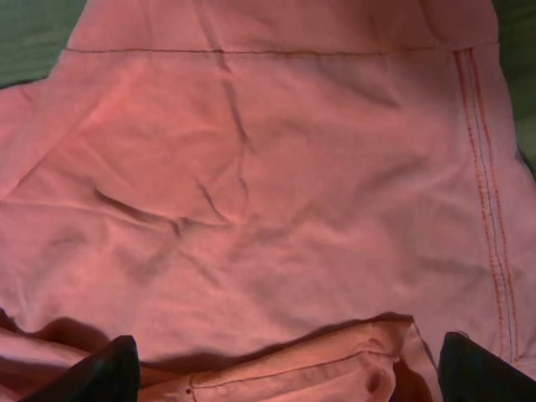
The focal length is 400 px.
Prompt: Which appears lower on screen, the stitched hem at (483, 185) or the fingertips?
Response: The fingertips are lower in the picture.

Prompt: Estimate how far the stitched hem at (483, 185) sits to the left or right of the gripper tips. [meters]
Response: Close to 0.10 m right.

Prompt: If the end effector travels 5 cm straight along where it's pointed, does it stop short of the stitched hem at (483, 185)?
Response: Yes.

